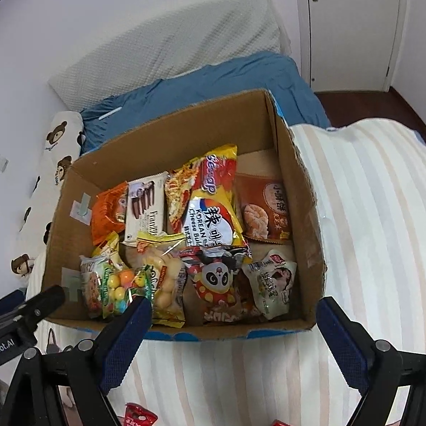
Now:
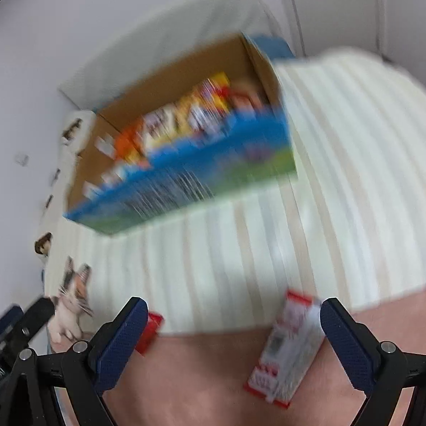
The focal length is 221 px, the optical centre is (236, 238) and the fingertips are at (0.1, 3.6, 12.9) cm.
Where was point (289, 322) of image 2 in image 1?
out of view
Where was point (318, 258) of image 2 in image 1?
[308, 404]
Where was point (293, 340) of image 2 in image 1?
out of view
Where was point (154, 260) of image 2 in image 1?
[146, 370]
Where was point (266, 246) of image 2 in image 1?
[261, 385]
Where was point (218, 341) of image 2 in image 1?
out of view
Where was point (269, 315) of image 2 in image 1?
out of view
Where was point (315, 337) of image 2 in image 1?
out of view
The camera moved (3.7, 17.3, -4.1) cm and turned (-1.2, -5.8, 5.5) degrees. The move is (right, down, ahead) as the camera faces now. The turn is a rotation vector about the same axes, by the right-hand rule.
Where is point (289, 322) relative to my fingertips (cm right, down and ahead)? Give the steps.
Same point in image 1: out of view, so can't triangulate
Estimated depth ≈ 24.3 cm
Right of the camera ≈ 6.3 cm
Down from the camera ≈ 9.9 cm
Offset = (right, down, depth) - fingertips = (6.3, 9.9, 24.3) - (0.1, 3.6, 12.9) = (6.2, 6.3, 11.4) cm
Between the fingers? no
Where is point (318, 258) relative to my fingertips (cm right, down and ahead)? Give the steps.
Same point in image 1: (308, 404)
Lens distortion: too large to triangulate
Estimated depth ≈ 25.1 cm
Right of the camera ≈ 9.7 cm
Down from the camera ≈ 2.3 cm
Offset = (right, down, depth) - fingertips = (9.7, 2.3, 25.1) - (0.1, 3.6, 12.9) = (9.6, -1.3, 12.2) cm
Between the fingers? no
